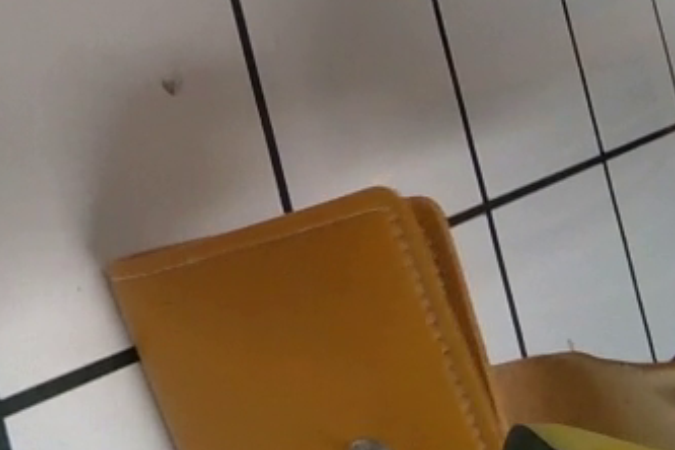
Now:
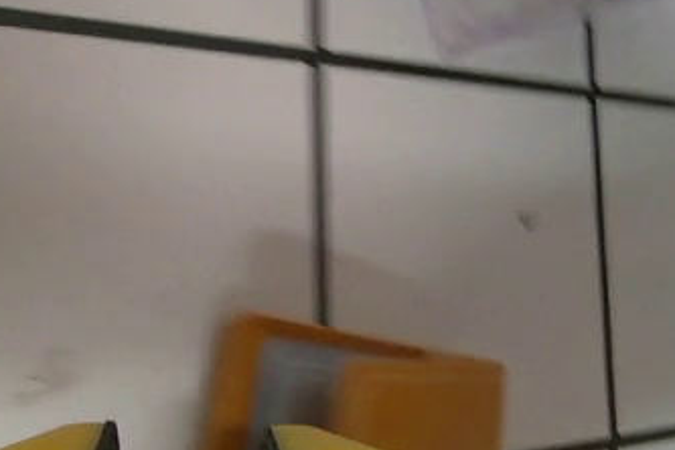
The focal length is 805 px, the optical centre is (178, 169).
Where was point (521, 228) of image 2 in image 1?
[166, 93]
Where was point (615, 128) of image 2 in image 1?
out of view
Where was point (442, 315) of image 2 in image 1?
[97, 200]
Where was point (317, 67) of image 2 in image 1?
out of view
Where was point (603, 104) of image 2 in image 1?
out of view
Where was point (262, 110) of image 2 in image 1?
out of view
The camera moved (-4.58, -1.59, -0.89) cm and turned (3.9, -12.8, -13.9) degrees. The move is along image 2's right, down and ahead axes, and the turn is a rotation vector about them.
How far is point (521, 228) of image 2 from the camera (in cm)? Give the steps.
Same point in image 1: (166, 93)
Lens distortion: small
Without the rotation = (166, 93) rotated by (-3.9, 12.8, 13.9) degrees = (359, 168)
Shift in x = 359 - 521 = -162 px
Pixels from centre = 359 - 178 = 181 px
Depth = (focal length * move right - pixels from centre * move ahead) / shift = (805 * (-4.58) - 181 * (-0.89)) / (-162) = (-3686.9 - (-161.09)) / (-162) = -3525.81 / (-162) = 21.8 cm
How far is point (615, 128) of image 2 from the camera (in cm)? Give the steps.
Same point in image 1: out of view, so can't triangulate
Depth by eye ≈ 23.8 cm
